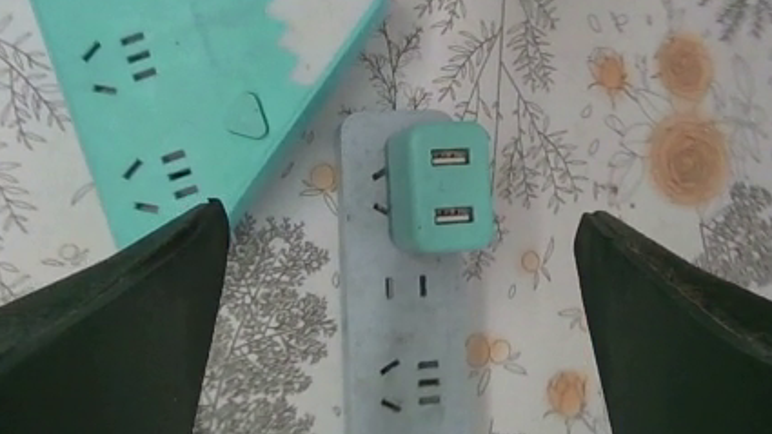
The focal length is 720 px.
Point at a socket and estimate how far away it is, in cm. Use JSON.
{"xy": [200, 26], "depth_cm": 24.1}
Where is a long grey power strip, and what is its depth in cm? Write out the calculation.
Pixel: (402, 300)
Edges: (344, 344), (462, 340)
Span in the image = √((462 − 344)² + (344 − 340)²) = 118 px
Physical span ≈ 4.4 cm
Depth = focal length × physical span ÷ span in the image = 720 × 4.4 ÷ 118 = 26.8 cm
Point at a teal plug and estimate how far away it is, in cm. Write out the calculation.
Pixel: (438, 158)
Edges: (436, 122), (443, 252)
Span in the image = √((443 − 436)² + (252 − 122)²) = 130 px
Physical span ≈ 4.0 cm
Depth = focal length × physical span ÷ span in the image = 720 × 4.0 ÷ 130 = 22.2 cm
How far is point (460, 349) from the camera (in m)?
0.263
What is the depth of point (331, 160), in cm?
28.6
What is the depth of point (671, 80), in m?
0.324
